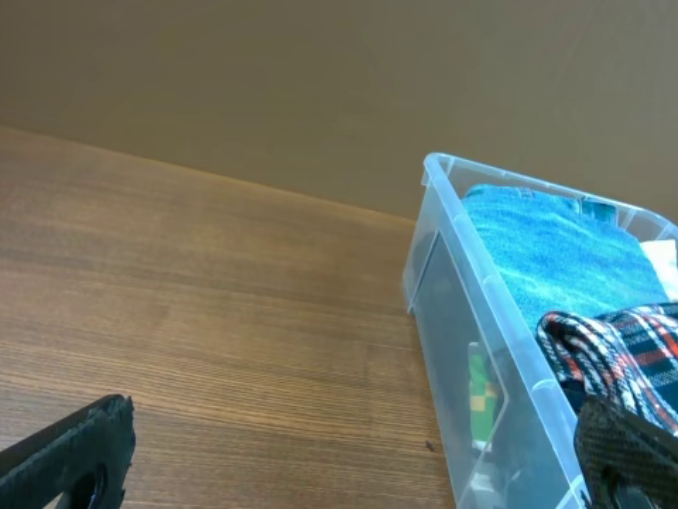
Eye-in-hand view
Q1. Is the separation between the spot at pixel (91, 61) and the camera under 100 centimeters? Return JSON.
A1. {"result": true}

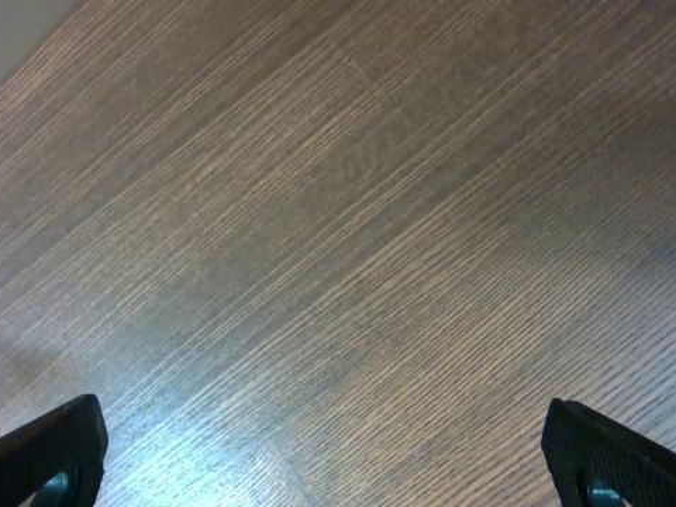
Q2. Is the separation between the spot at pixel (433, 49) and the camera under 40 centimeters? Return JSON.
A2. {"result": true}

